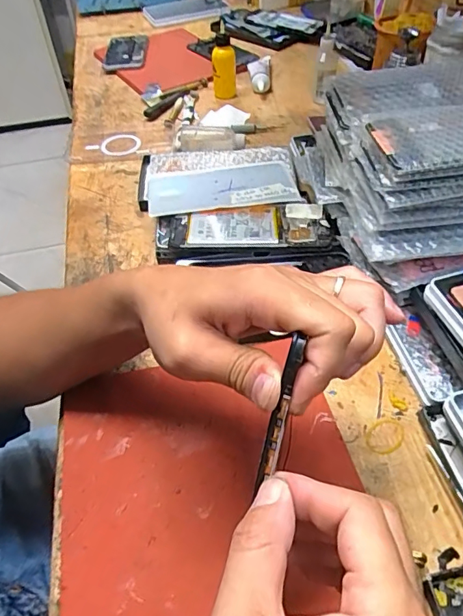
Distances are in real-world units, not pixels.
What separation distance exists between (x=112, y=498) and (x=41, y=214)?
4.950 feet

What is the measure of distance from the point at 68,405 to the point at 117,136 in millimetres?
420

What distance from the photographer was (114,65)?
2.566 ft

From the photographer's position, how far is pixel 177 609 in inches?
11.42

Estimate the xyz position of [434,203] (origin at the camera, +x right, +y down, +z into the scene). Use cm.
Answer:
(16.4, -8.5, 38.0)

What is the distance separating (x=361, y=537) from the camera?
0.187 m

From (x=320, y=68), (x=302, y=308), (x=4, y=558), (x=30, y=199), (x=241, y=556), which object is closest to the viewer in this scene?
(x=241, y=556)

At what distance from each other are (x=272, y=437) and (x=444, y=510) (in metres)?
0.179

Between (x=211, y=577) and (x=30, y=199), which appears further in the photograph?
(x=30, y=199)

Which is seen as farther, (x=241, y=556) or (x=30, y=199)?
(x=30, y=199)

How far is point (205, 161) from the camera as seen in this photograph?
56.1 cm

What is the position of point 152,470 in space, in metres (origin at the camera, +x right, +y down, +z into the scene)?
(-0.057, 0.116, 0.343)

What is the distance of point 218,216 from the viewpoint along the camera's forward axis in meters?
0.497

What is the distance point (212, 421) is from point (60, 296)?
0.147 m

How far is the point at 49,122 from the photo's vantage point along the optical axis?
1.834m

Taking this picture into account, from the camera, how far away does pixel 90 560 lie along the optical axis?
307 mm

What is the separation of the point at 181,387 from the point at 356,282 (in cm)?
18.8

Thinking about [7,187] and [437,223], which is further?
[7,187]

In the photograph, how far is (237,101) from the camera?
0.727 meters

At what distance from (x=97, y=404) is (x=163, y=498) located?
9.6 centimetres

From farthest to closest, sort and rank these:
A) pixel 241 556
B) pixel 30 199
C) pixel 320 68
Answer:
pixel 30 199, pixel 320 68, pixel 241 556

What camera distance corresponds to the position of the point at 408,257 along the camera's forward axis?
398mm

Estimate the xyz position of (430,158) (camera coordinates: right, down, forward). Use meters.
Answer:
(0.150, -0.112, 0.352)
